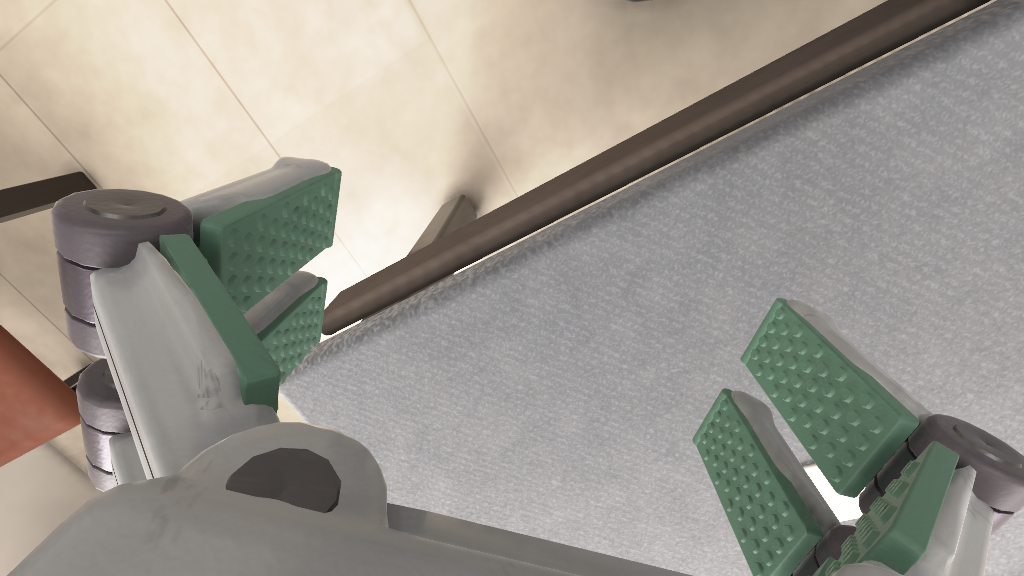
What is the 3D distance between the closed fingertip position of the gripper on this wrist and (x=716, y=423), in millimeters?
59

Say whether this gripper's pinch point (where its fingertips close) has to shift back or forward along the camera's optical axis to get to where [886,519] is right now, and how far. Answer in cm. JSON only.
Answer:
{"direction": "back", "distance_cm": 6.9}

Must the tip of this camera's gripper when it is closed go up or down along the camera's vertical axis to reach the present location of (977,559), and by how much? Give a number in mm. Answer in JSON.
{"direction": "down", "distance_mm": 26}

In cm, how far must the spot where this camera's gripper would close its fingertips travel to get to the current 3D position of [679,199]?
29.1

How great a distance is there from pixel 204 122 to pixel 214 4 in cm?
25.1

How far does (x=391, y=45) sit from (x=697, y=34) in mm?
636

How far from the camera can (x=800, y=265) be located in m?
0.397

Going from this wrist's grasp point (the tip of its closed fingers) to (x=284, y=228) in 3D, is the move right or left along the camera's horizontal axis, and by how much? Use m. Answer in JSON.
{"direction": "left", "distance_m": 0.051}

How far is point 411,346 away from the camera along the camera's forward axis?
0.451 m

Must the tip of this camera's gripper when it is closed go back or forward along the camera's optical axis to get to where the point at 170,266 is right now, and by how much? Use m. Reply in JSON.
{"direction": "back", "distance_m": 0.068}

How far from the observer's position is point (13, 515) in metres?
1.417

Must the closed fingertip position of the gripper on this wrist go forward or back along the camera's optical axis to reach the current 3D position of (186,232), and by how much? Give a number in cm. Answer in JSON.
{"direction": "back", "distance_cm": 5.8}

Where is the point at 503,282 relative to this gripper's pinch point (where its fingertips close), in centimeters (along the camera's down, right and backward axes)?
(-1.3, -1.4, -28.9)

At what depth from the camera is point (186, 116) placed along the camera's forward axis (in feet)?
3.600

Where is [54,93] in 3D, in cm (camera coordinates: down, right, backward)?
(-44.5, -104.7, -109.1)

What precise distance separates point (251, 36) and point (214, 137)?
251 mm

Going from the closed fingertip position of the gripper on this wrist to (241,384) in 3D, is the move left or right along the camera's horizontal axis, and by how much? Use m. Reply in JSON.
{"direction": "left", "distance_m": 0.034}

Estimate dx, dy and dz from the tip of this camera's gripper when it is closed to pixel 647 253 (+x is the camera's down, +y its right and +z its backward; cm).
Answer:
(-3.7, 10.7, -27.1)

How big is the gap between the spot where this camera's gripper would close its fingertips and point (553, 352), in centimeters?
32.3

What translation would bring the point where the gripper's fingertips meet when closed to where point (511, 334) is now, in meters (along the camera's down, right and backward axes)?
(0.034, -0.007, -0.311)
